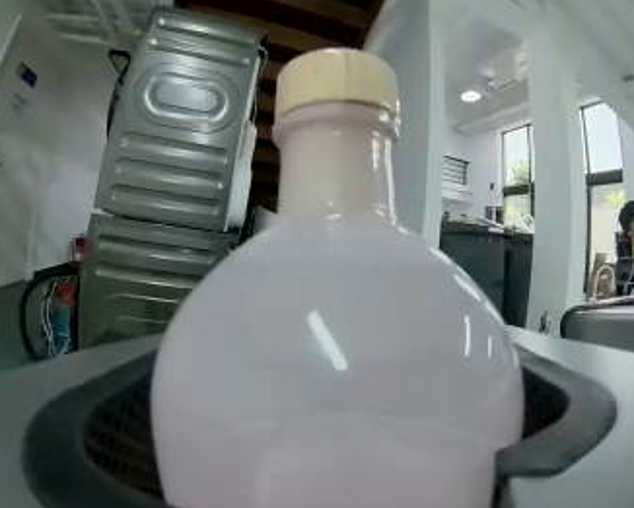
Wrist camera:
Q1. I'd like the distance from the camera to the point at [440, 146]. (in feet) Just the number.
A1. 4.0

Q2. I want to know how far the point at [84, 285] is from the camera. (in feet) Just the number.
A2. 2.9

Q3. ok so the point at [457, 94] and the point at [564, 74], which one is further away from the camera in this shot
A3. point at [457, 94]

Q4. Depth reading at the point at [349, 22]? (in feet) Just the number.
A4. 4.8

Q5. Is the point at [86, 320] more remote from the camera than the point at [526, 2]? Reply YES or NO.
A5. NO

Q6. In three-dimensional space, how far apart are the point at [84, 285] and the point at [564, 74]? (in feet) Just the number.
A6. 8.7

